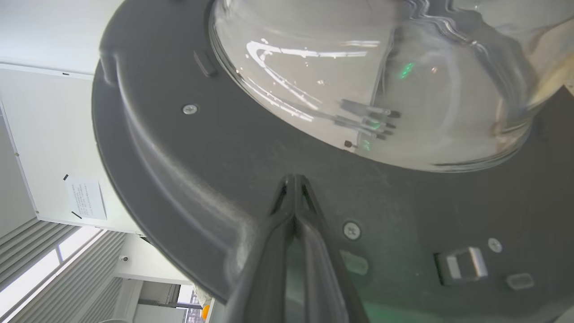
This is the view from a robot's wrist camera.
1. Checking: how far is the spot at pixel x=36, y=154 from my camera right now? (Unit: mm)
787 millimeters
